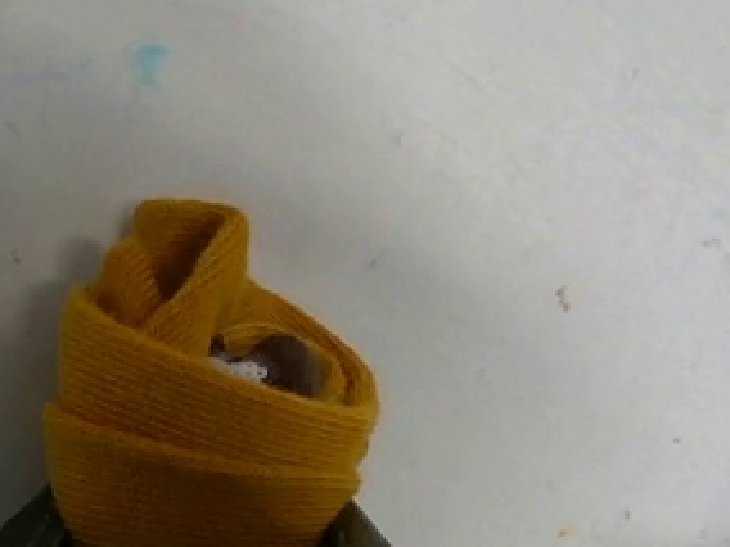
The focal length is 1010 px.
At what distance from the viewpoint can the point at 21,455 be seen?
14.1 centimetres

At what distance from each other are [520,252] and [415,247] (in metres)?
0.027

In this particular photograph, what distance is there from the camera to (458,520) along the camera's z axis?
20.5 centimetres

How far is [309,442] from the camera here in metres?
0.120

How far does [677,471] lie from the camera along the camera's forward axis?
0.251 meters

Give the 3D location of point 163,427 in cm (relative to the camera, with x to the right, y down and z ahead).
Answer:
(-2.4, 1.8, 11.5)

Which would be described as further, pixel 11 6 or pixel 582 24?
pixel 582 24

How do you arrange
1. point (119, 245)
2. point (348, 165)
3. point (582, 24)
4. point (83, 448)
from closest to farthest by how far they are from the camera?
point (83, 448), point (119, 245), point (348, 165), point (582, 24)

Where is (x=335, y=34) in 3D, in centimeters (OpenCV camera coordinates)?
(-0.5, -3.7, 16.3)

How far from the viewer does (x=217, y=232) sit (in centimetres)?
14.2

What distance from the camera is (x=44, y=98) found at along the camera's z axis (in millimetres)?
135

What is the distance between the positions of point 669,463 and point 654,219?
6.3 centimetres

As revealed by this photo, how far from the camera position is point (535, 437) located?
0.214m

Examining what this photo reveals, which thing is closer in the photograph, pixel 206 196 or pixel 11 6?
pixel 11 6

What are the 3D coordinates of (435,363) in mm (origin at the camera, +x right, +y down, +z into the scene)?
(13, 17, 191)

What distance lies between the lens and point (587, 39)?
0.200m

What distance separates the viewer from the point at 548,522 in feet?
0.733

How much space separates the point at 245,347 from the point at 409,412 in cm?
5.5

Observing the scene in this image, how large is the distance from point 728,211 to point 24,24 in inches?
6.61

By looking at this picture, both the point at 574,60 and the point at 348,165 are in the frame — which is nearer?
the point at 348,165

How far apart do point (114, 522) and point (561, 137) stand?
4.77 inches

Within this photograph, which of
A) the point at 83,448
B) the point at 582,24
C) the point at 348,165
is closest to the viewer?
the point at 83,448

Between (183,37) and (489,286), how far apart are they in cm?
7.9
